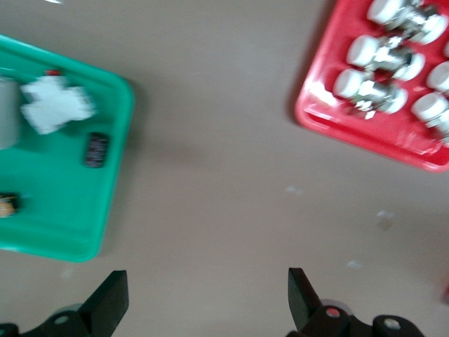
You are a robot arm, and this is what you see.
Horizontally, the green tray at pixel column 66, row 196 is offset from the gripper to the left.
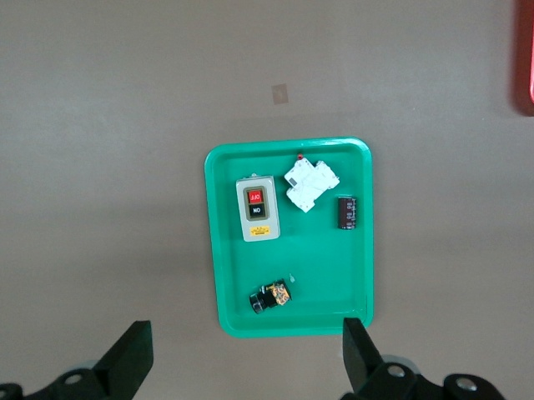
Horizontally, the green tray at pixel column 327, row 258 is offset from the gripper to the right.
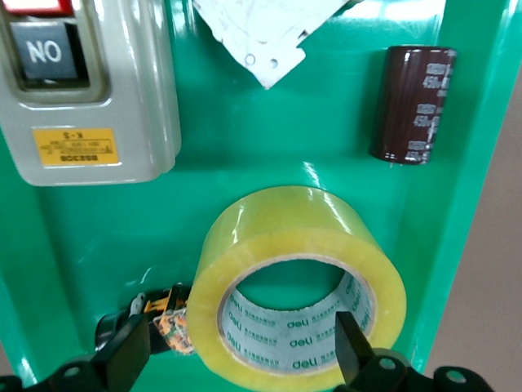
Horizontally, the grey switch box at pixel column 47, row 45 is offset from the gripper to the left.
